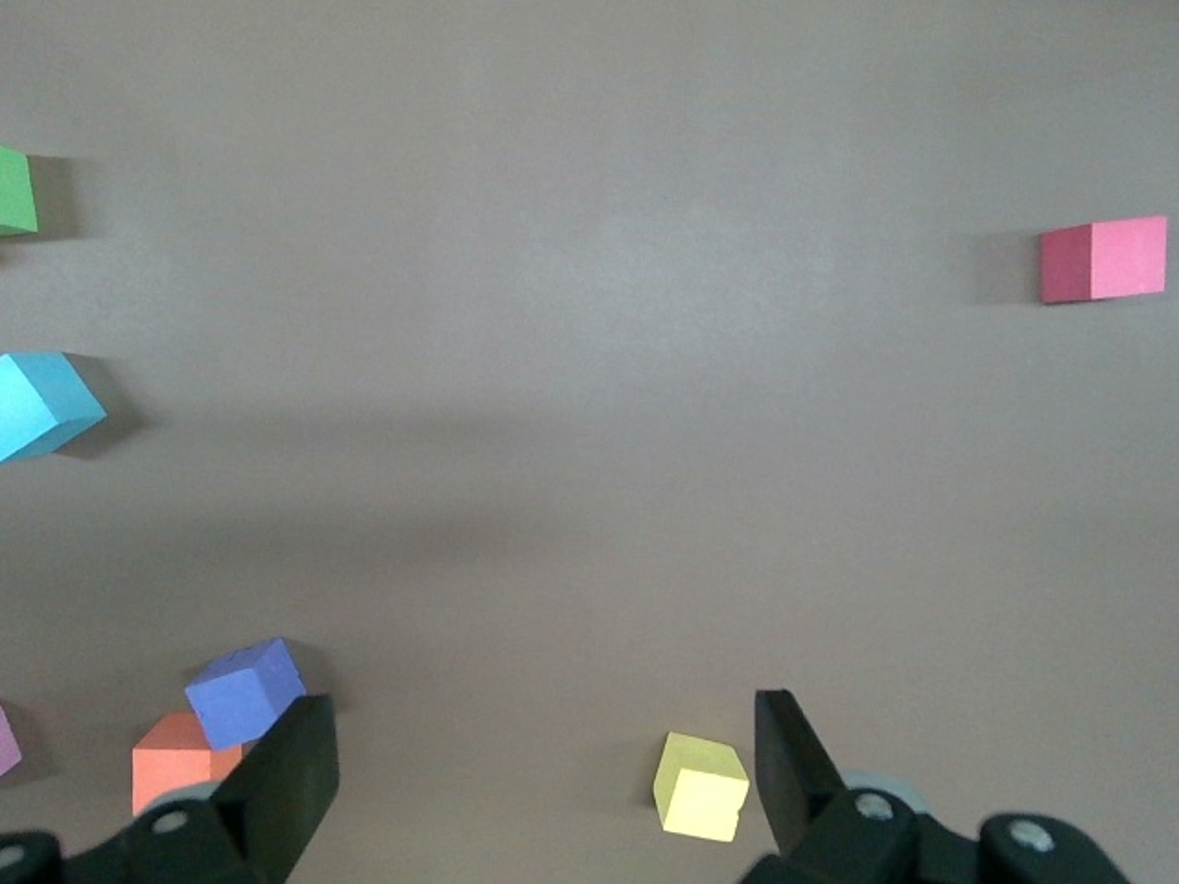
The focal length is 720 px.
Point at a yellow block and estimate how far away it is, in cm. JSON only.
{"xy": [700, 787], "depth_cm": 59.7}
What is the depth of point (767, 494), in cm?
62.3
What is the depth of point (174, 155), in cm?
55.4
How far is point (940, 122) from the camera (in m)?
0.58
